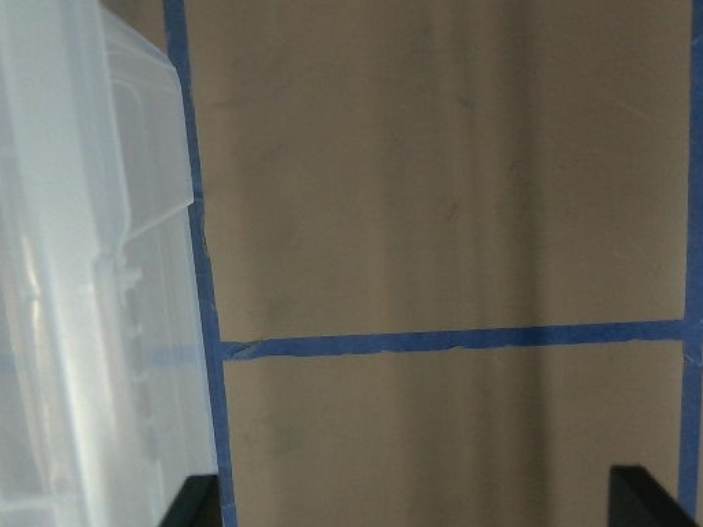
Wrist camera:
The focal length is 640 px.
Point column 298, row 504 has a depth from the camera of 334 millimetres.
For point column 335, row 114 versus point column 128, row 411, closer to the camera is point column 128, row 411.
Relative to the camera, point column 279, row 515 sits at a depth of 336 millimetres.
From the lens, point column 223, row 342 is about 317 millimetres away.
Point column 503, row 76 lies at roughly 286 millimetres from the camera.
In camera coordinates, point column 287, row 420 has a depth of 324 millimetres.
